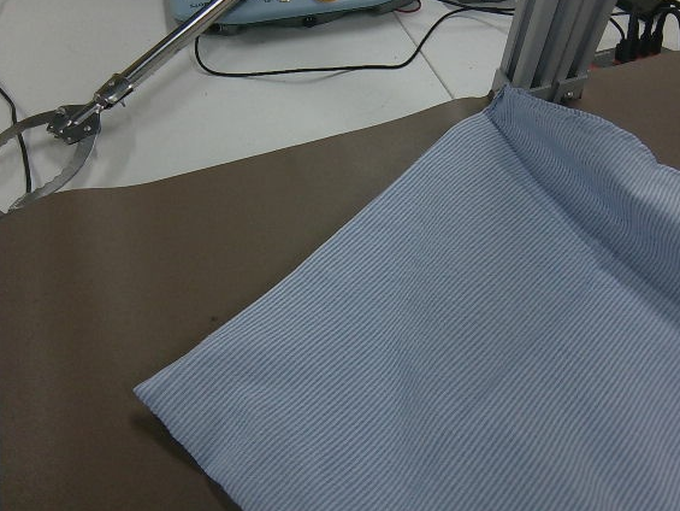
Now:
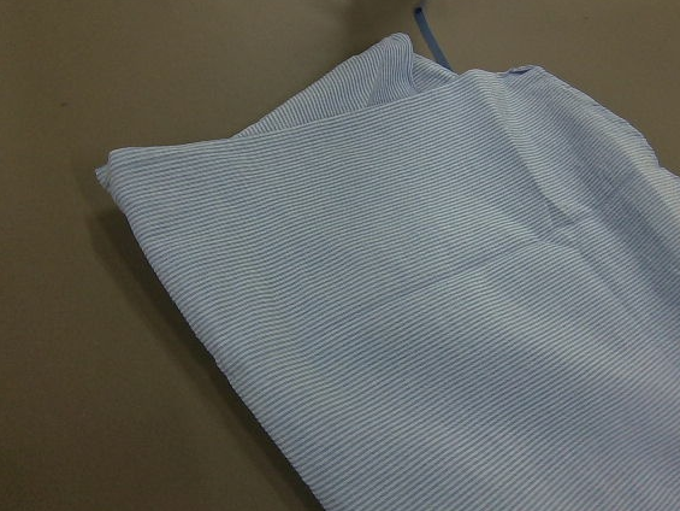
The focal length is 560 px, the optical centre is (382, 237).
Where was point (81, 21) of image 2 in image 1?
[220, 215]
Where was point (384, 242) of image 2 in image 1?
[591, 456]
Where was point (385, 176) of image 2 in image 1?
[574, 360]
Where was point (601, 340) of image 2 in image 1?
out of view
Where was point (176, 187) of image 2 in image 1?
[340, 411]
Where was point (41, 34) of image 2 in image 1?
[184, 238]
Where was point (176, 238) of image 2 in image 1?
[348, 480]
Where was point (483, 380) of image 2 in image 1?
out of view
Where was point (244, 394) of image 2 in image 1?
out of view
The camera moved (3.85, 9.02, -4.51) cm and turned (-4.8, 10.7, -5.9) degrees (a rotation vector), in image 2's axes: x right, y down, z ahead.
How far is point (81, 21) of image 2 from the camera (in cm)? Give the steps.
Match in image 1: (220, 215)
Lens distortion: small
With the camera's turn undone = (220, 215) rotated by (4.8, -10.7, 5.9) degrees = (103, 140)
Shift in y = 140 - 21 = 119 px
Pixels from centre = 140 - 237 = -97 px
Depth = (focal length × move down - pixels from centre × move ahead) / shift = (560 × 9.02 - (-97) × (-4.51)) / 119 = (5051.2 - 437.47) / 119 = 4613.73 / 119 = 38.8 cm
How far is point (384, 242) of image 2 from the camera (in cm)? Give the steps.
Match in image 1: (591, 456)
Lens distortion: small
With the camera's turn undone = (591, 456) rotated by (4.8, -10.7, 5.9) degrees = (455, 408)
Shift in y = 408 - 242 = 166 px
Pixels from centre = 408 - 237 = 171 px
Depth = (focal length × move down - pixels from centre × move ahead) / shift = (560 × 9.02 - 171 × (-4.51)) / 166 = (5051.2 - (-771.21)) / 166 = 5822.41 / 166 = 35.1 cm
